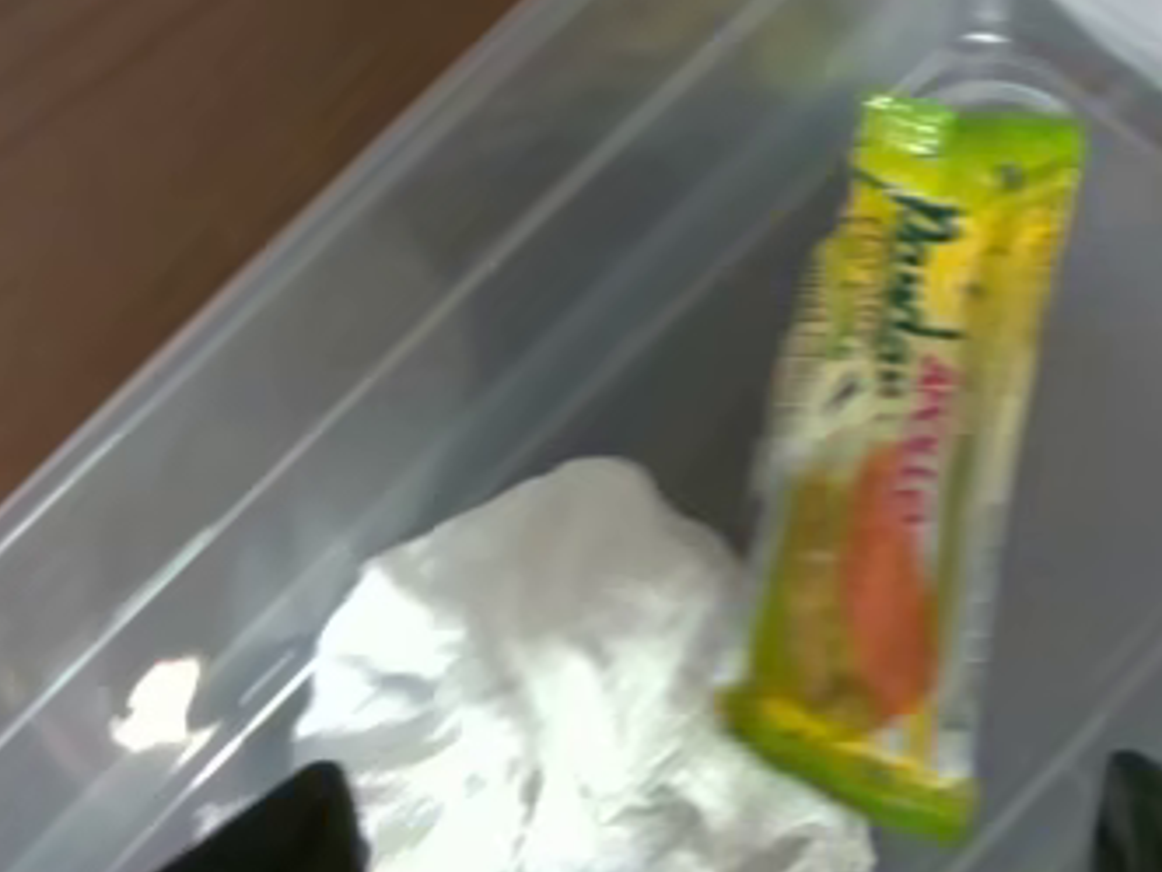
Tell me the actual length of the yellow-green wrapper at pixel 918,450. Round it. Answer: I'd guess 0.13 m.
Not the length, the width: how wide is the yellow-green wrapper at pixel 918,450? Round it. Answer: About 0.04 m across.
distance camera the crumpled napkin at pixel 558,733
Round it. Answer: 0.19 m from the camera.
